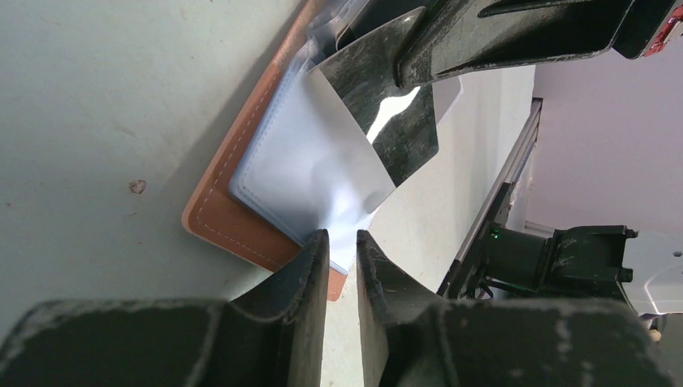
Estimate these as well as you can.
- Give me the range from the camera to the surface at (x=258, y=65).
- approx. 4.5 in
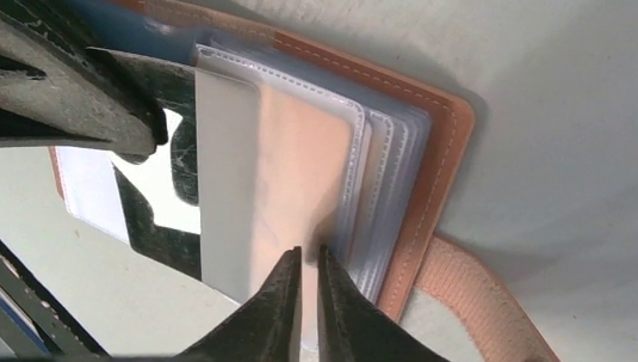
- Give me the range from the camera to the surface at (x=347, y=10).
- approx. 5.2 in
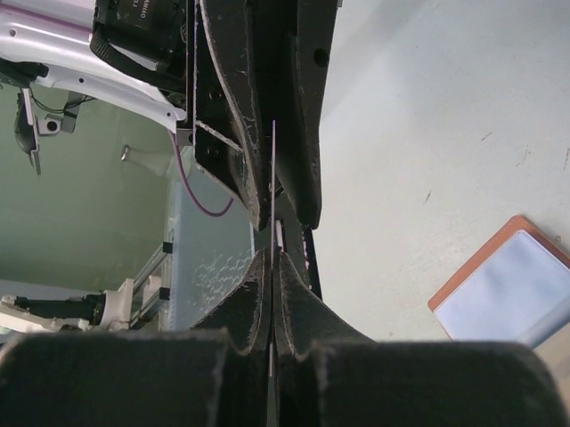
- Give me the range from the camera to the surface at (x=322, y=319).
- approx. 3.2 in
